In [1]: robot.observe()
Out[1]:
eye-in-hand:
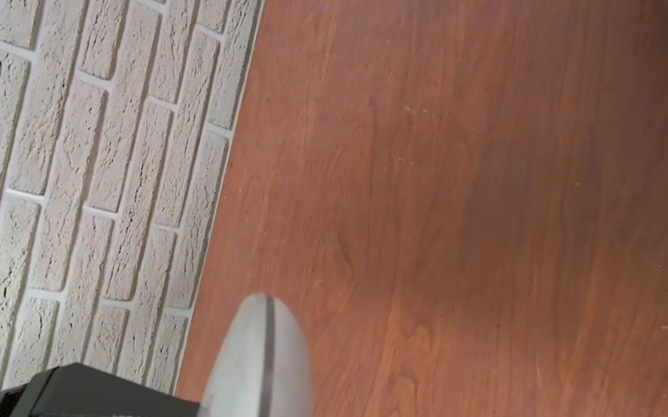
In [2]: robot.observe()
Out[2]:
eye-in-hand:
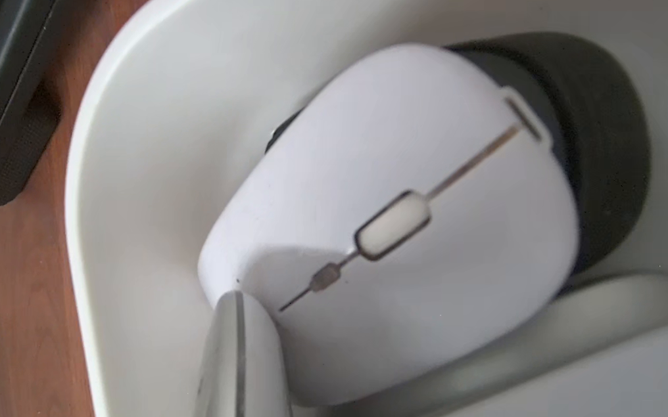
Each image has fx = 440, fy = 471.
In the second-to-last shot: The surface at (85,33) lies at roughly 543 millimeters from the camera.
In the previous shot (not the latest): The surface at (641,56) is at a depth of 235 millimeters.
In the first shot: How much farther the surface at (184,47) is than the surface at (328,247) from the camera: 255 millimeters.
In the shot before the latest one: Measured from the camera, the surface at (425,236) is 302 millimeters away.
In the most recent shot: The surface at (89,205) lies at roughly 118 millimeters from the camera.
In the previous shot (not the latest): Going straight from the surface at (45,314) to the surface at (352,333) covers 428 millimeters.
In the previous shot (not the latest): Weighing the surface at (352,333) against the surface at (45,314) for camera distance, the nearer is the surface at (352,333).
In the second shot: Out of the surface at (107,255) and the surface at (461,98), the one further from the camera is the surface at (107,255).
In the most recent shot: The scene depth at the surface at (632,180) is 107 millimeters.
